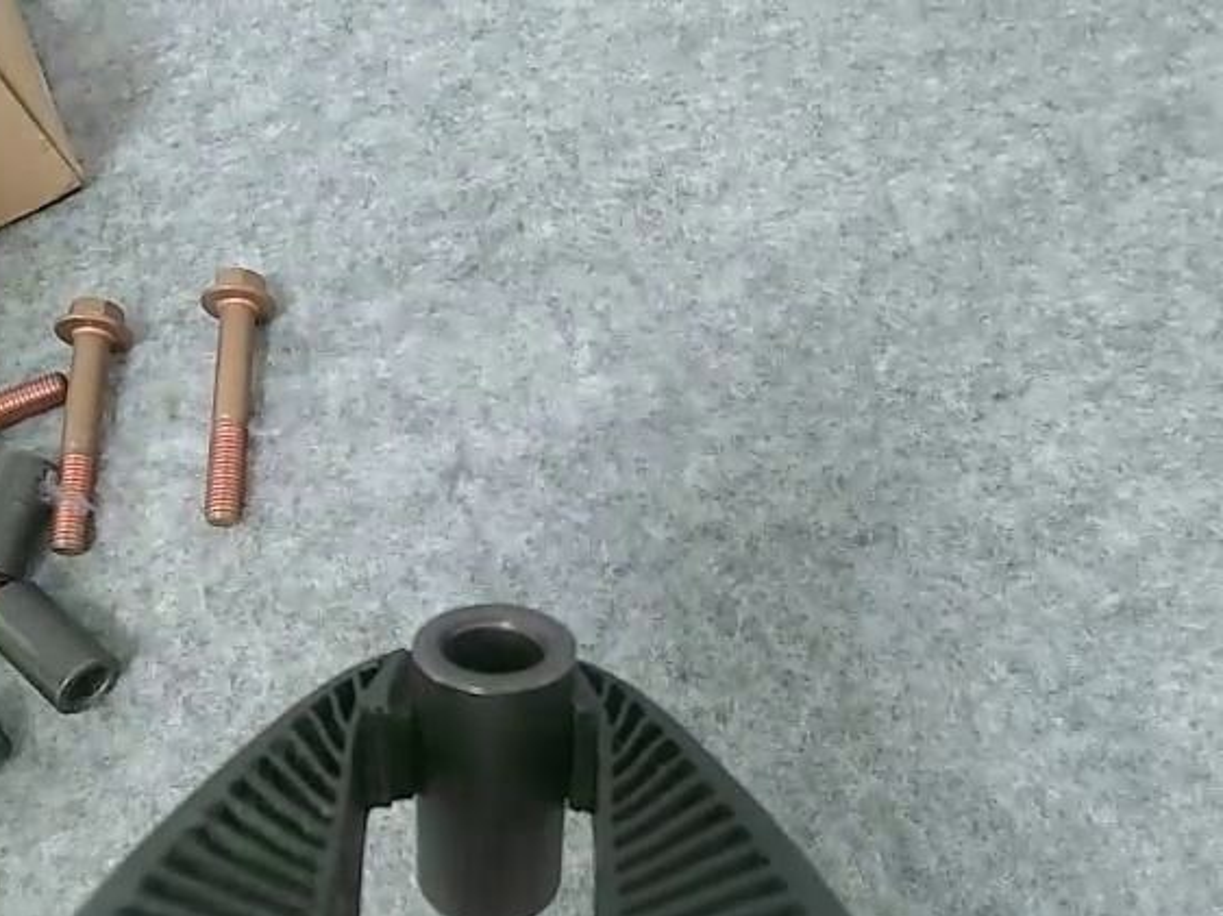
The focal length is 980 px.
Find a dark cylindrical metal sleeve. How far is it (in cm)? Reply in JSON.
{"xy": [510, 860], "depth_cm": 12.9}
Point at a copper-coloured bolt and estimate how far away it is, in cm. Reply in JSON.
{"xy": [238, 299], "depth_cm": 28.3}
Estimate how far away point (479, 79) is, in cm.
32.5
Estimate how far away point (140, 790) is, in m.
0.243
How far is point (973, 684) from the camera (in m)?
0.232
